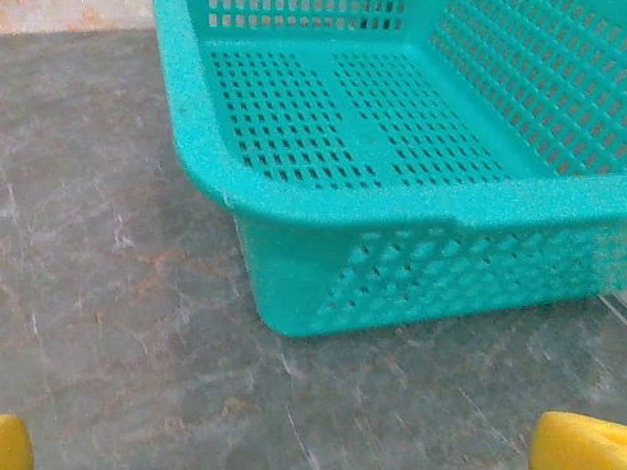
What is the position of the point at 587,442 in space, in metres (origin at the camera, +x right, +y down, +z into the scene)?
(0.043, 0.033, 0.080)

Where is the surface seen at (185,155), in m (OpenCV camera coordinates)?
(-0.031, -0.019, 0.120)

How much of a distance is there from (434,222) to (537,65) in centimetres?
26.3

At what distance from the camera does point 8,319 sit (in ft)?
0.644

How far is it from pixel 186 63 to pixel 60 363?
0.124 meters

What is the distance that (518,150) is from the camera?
341mm

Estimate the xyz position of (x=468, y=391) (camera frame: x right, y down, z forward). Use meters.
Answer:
(0.064, 0.065, 0.210)

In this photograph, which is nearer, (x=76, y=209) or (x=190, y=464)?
(x=190, y=464)

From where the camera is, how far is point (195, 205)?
0.865 ft

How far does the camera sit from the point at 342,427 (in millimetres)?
189

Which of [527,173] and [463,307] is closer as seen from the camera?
[463,307]

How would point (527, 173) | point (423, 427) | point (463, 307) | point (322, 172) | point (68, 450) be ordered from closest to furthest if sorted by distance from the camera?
point (68, 450)
point (423, 427)
point (463, 307)
point (322, 172)
point (527, 173)

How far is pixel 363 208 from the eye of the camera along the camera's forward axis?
116mm

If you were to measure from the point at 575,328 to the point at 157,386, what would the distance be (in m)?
0.193

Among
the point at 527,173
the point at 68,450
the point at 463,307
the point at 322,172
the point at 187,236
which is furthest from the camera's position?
the point at 527,173

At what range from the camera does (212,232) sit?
25.1 cm

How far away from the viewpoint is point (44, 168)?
26.6cm

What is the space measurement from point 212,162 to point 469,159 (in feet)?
0.820

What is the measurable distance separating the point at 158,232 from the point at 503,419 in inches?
6.92

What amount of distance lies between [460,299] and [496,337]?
0.039m

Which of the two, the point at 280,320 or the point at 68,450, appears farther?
the point at 280,320

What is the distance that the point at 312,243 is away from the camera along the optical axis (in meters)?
0.142

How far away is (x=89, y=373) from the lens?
0.186 meters
